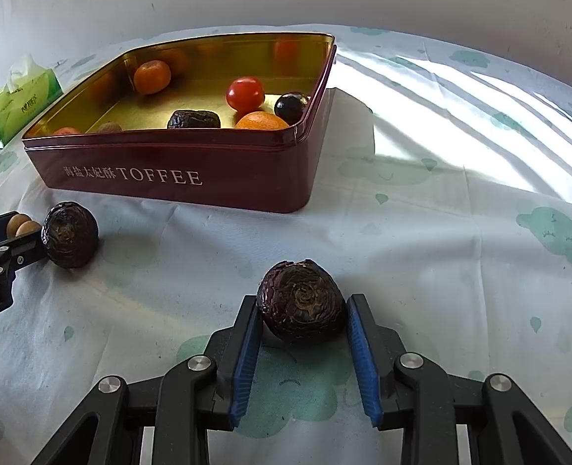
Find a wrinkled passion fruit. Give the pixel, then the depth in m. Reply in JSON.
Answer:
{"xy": [301, 309], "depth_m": 0.107}

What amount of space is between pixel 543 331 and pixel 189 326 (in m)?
0.172

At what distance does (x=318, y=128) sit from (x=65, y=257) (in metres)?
0.165

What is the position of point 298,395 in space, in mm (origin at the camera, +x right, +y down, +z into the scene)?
(4, 63, 106)

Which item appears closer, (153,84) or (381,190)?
(381,190)

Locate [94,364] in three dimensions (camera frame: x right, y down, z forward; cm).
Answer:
(-9.2, 6.3, 11.5)

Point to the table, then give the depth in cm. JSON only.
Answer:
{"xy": [478, 237], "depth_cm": 14.4}

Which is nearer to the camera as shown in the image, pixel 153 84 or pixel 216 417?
pixel 216 417

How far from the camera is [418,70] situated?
290 mm

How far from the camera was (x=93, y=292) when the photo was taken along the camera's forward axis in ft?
0.460

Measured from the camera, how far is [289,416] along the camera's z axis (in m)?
0.101

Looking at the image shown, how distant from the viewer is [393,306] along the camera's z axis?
0.127 meters

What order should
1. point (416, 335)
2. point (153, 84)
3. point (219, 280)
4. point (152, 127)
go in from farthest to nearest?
point (153, 84) > point (152, 127) > point (219, 280) > point (416, 335)

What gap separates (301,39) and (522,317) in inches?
10.77

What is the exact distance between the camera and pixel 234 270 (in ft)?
0.475

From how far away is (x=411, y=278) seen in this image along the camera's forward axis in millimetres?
134

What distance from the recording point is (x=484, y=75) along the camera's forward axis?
29.4cm

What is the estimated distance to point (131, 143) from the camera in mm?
147

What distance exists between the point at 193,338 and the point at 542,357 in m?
0.164
